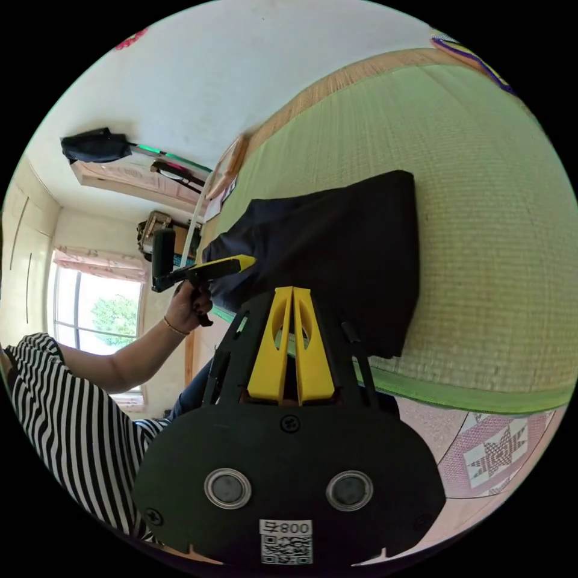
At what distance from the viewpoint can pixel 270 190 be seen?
460 mm

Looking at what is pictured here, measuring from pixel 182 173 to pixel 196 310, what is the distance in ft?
4.867

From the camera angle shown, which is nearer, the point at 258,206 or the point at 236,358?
the point at 236,358

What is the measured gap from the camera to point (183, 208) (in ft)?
6.110

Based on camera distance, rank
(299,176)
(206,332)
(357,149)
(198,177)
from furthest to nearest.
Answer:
(206,332) → (198,177) → (299,176) → (357,149)

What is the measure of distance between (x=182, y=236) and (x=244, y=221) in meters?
2.415

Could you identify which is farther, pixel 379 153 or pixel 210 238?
pixel 210 238

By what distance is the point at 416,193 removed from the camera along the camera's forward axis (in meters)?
0.173

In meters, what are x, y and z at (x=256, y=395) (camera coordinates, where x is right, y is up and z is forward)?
(-0.014, -0.040, 0.059)

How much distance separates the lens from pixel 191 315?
1.009 feet

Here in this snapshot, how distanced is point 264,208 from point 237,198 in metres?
0.372

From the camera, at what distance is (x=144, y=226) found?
73.69 inches

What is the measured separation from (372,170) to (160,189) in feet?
7.847

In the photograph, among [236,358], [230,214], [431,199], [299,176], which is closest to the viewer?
[236,358]

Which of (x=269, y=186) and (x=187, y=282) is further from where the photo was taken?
(x=269, y=186)

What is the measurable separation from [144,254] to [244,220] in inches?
109.70

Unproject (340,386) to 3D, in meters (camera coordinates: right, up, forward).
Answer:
(0.020, -0.038, 0.061)

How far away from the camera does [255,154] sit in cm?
64.1

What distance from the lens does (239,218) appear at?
51.4 centimetres

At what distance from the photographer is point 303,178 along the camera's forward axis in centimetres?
35.5

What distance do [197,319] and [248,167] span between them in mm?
736

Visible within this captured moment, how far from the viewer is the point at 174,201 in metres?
1.759

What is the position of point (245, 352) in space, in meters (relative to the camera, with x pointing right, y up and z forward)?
(-0.021, -0.027, 0.073)
